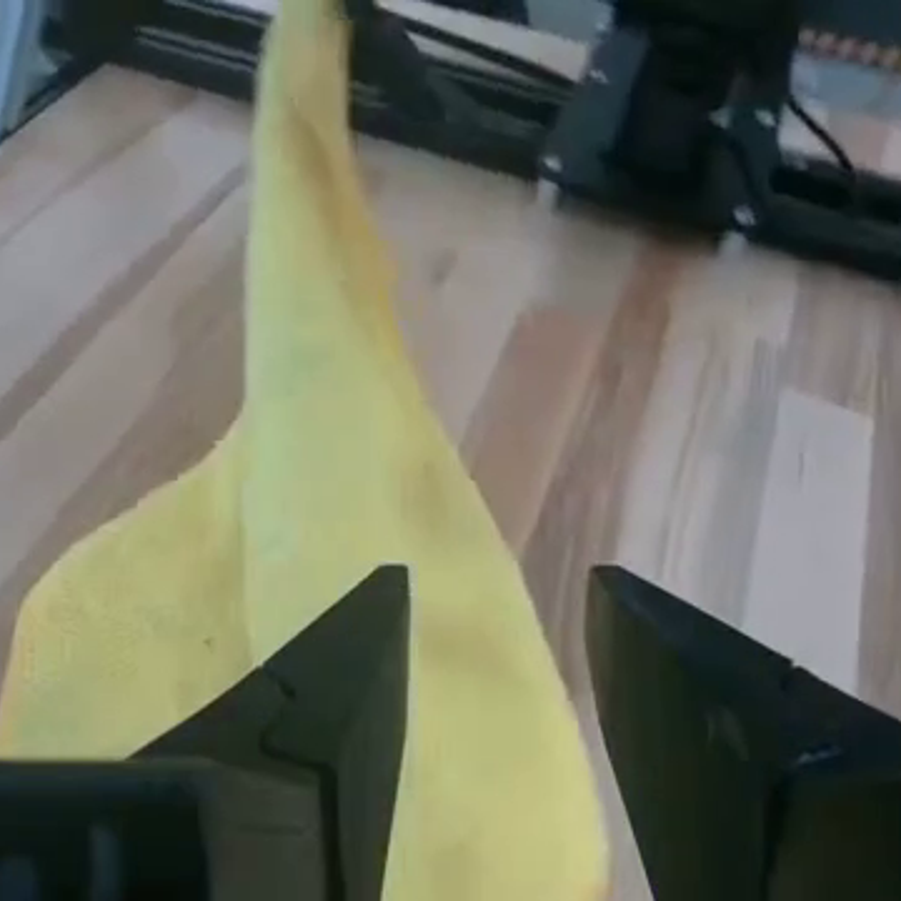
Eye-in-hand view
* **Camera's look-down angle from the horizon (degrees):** 52
